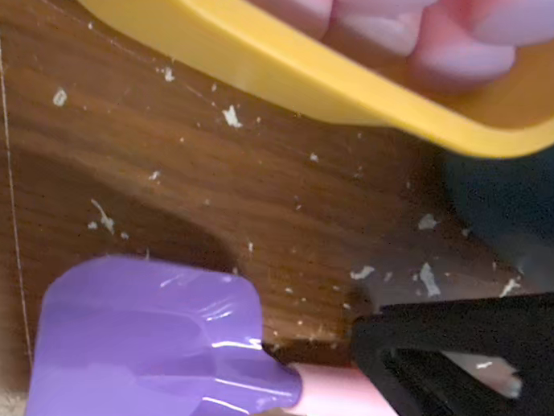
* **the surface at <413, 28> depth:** 16.3 centimetres.
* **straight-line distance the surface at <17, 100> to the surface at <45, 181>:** 2.2 centimetres.
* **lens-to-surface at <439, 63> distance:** 16.7 centimetres.
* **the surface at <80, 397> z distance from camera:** 15.5 centimetres.
